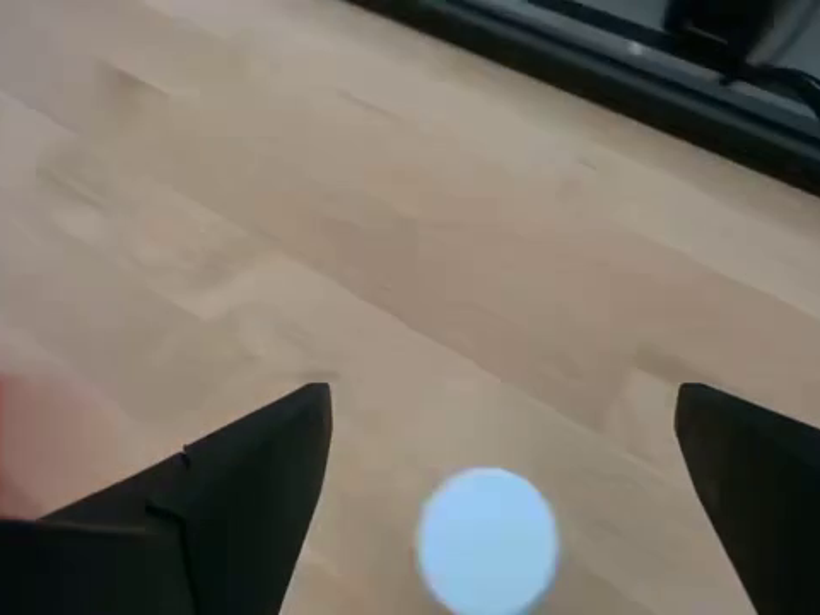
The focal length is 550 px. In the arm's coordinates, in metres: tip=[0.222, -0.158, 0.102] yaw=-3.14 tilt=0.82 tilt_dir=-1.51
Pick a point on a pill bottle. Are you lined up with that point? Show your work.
Pill bottle: at (489, 538)
Where the gripper would land if it went straight down: (492, 490)
Gap right in the image ≈ -0.001 m
Gap up in the image ≈ -0.017 m
Image right, in the arm's axes = (cos(yaw), sin(yaw)) = (cos(-3.14), sin(-3.14)) = (-1.000, -0.002)
Image up, in the arm's axes = (-sin(yaw), cos(yaw)) = (0.002, -1.000)
Move = gap right · image right + gap up · image up = -0.001 · (-1.000, -0.002) + (-0.017) · (0.002, -1.000) = (0.001, 0.017) m
Goal = tip + move = (0.222, -0.158) + (0.001, 0.017) = (0.223, -0.141) m
Length of the move = √(0.001² + 0.017²) = 0.017 m
Lined up (within 0.02 m)? 0.017 < 0.02, so yes
